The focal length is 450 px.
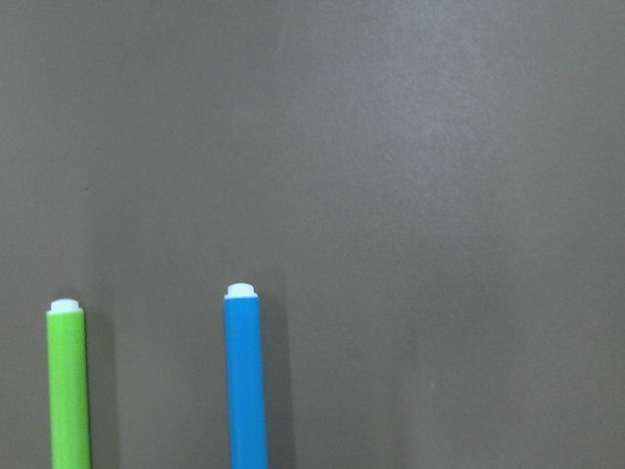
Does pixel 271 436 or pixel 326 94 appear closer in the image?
pixel 271 436

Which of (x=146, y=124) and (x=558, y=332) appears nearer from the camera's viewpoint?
(x=558, y=332)

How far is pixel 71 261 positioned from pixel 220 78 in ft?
0.39

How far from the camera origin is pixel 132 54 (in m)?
0.24

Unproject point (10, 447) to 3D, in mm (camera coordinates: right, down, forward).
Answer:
(-142, 100, 209)

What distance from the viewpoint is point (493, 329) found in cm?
20.3

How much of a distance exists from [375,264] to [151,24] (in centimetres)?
17.3

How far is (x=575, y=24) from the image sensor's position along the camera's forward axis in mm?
224

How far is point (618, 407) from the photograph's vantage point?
0.637 feet

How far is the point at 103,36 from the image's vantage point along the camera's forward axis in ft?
0.79

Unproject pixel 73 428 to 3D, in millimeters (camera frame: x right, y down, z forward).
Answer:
(-105, 86, 198)

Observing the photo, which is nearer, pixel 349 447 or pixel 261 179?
pixel 349 447

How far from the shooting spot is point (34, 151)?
0.23m

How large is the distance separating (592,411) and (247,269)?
0.17 meters

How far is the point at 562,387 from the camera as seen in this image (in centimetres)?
19.7

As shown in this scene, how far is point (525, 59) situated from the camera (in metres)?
0.22

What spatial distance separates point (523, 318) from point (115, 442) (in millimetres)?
195

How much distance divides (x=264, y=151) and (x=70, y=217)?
0.337 feet

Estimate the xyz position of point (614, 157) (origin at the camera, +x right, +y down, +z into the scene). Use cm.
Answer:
(14.3, -3.5, 21.2)

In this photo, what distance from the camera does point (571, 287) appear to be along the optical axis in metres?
0.20
